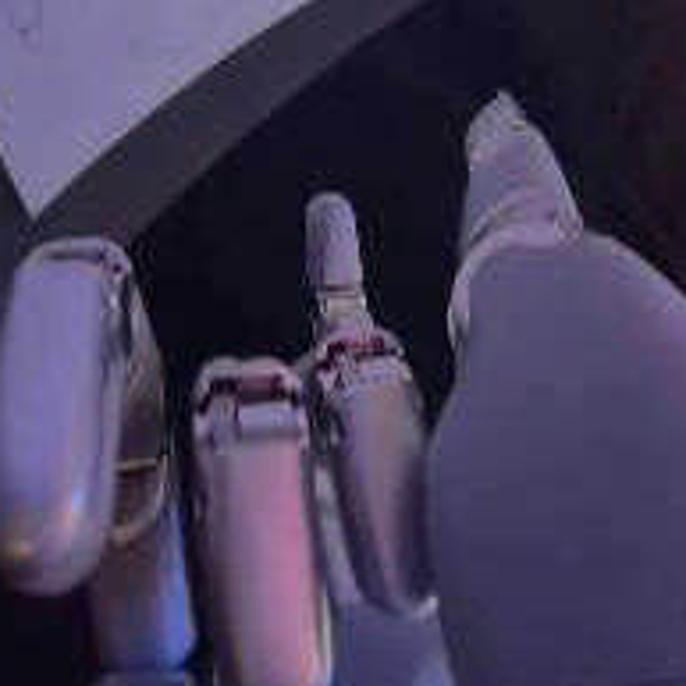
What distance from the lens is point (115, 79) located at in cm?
18.0

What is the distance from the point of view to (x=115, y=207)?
25.5 cm

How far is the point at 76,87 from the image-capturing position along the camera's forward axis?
0.17m

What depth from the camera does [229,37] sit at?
222 mm

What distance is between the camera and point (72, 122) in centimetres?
17.6
